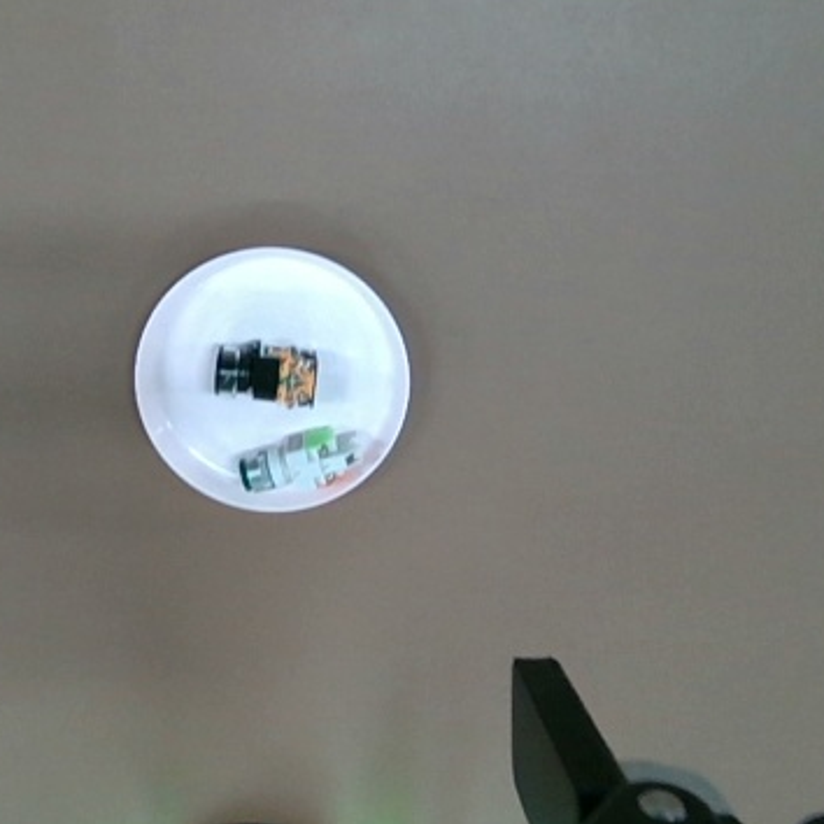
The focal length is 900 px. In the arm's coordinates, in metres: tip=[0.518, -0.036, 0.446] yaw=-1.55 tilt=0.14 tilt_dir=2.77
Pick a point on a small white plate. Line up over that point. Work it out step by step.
Small white plate: pixel (287, 299)
Where the gripper would land: (317, 277)
Gap right in the image ≈ -0.020 m
Gap up in the image ≈ -0.015 m
Image right, in the arm's axes = (cos(yaw), sin(yaw)) = (cos(-1.55), sin(-1.55)) = (0.021, -1.000)
Image up, in the arm's axes = (-sin(yaw), cos(yaw)) = (1.000, 0.021)
Move = gap right * image right + gap up * image up = -0.020 * (0.021, -1.000) + (-0.015) * (1.000, 0.021) = (-0.015, 0.020) m
Goal = tip + move = (0.518, -0.036) + (-0.015, 0.020) = (0.503, -0.016) m
Length of the move = sqrt((-0.015)^2 + 0.020^2) = 0.025 m
Already lined up (within 0.02 m)? 0.025 >= 0.02, so no
